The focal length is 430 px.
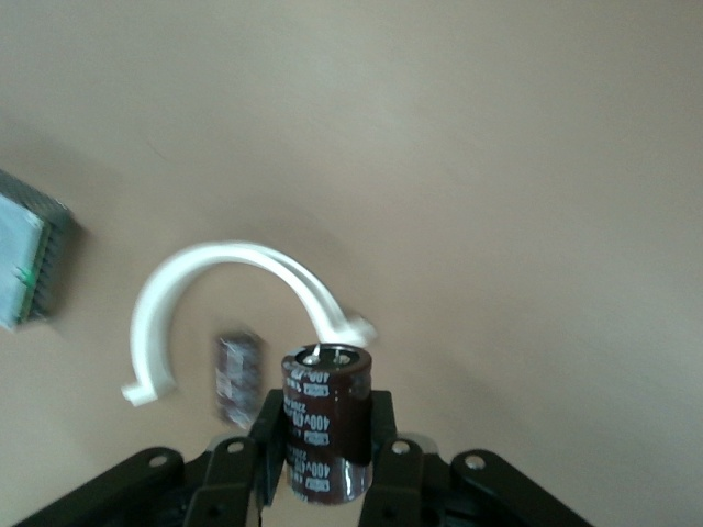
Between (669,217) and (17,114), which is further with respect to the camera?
(17,114)

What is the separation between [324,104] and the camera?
28.6 cm

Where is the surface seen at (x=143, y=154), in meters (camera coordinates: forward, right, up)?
(0.324, -0.162, 0.087)

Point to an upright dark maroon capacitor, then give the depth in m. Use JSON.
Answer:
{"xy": [325, 423], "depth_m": 0.130}

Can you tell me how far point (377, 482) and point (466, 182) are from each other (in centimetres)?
21.2

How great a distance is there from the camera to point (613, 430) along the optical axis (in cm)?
27.1

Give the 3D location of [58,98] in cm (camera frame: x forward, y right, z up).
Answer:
(33.5, -23.5, 13.5)

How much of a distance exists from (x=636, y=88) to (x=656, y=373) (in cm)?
17.1

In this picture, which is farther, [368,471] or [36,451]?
[36,451]

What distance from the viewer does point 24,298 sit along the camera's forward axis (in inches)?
12.98

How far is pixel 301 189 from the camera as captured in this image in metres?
0.30

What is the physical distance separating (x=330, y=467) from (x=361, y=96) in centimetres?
23.0

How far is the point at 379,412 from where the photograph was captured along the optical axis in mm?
142

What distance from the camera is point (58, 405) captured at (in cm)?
37.8

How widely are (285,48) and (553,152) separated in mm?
188

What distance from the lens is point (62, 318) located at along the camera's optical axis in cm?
36.4

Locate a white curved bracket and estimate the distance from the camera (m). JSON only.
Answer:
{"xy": [154, 314], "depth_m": 0.325}

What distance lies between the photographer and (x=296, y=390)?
0.433 feet

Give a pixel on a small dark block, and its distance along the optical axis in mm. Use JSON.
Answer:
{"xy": [236, 379], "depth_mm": 301}

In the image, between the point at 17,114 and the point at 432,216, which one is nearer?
the point at 432,216

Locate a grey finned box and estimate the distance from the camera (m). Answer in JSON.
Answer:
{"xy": [31, 264], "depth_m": 0.321}
